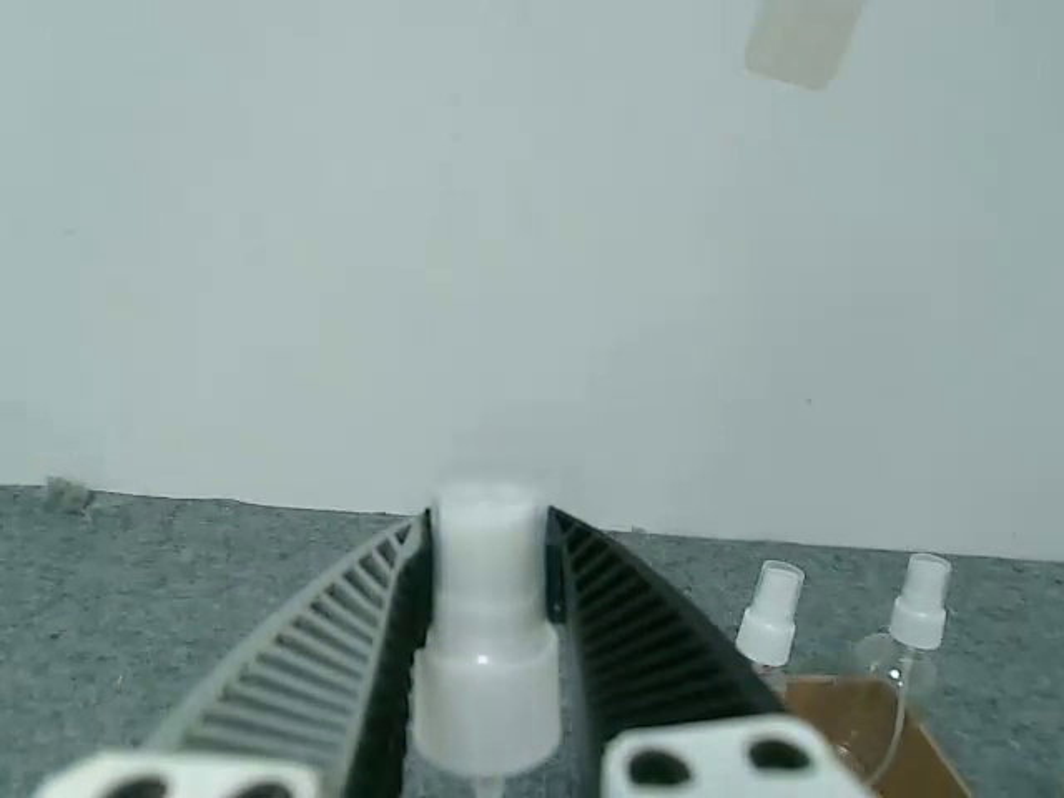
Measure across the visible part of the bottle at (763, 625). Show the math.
True size ≈ 2.1 cm
Edges: (742, 622), (793, 630)
Size in the image = √((793 - 742)² + (630 - 622)²) = 52 px
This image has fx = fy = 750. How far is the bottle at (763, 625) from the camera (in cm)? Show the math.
Distance from the camera = focal length · true size / size in the image = 750 · 2.1 / 52 = 30.3 cm
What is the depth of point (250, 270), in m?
0.450
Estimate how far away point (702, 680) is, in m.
0.085
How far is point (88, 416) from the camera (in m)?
0.479
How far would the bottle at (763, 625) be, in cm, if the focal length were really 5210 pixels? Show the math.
Distance from the camera = focal length · true size / size in the image = 5210 · 2.1 / 52 = 210.4 cm
